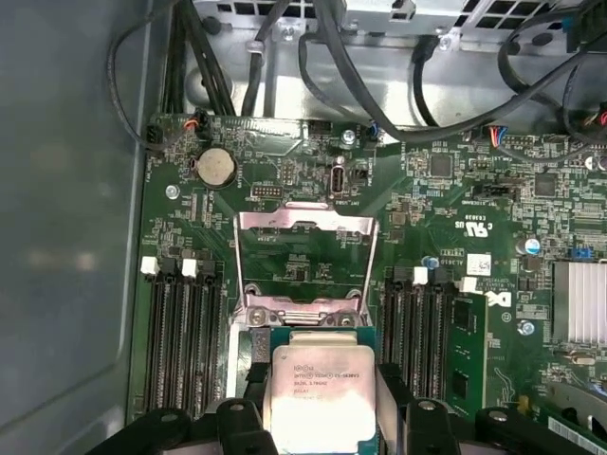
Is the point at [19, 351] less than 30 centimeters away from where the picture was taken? Yes
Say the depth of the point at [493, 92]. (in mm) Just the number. 222
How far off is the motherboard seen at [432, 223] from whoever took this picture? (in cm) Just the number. 20.4
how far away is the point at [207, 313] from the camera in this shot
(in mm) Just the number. 199
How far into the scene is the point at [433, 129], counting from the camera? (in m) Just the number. 0.199
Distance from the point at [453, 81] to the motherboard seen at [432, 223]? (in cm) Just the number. 8.9
